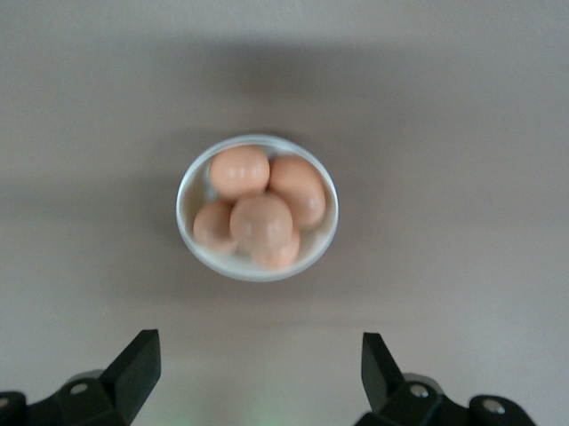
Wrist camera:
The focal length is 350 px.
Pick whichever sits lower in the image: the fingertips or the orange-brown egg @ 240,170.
The fingertips
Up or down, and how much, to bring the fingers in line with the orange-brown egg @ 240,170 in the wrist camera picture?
Up: 8.1 cm
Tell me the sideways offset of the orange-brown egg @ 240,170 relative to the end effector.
Left: 2.0 cm
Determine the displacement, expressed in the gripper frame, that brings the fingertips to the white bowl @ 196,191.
Left: 5.7 cm, up: 6.5 cm, forward: 10.9 cm
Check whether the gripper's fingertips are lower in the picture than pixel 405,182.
Yes
